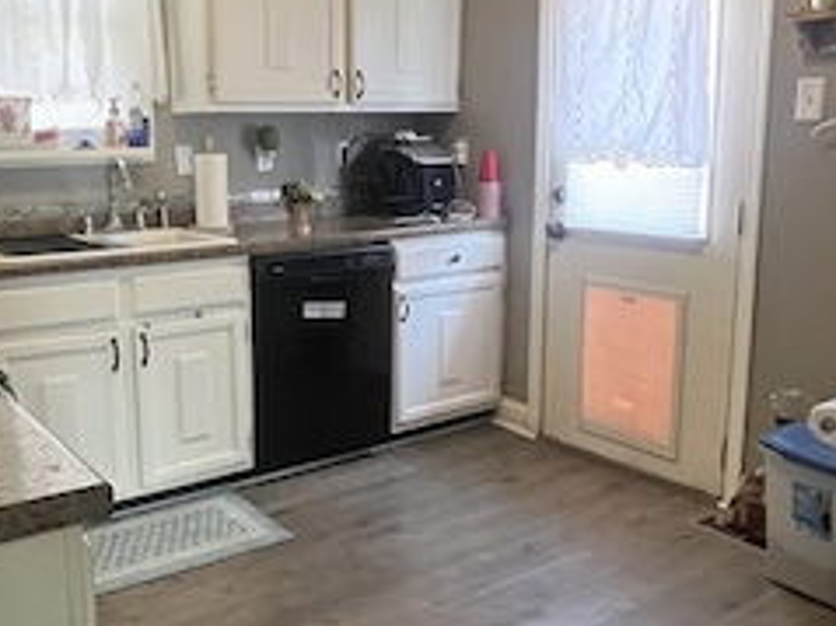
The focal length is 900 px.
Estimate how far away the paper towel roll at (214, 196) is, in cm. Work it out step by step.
Edge pixels: (211, 150), (212, 231)
Actual size ≈ 32.0 cm
Size in the image = √((212 − 211)² + (231 − 150)²) = 81 px
Distance = focal length × actual size / size in the image = 900 × 32.0 / 81 = 355.6 cm
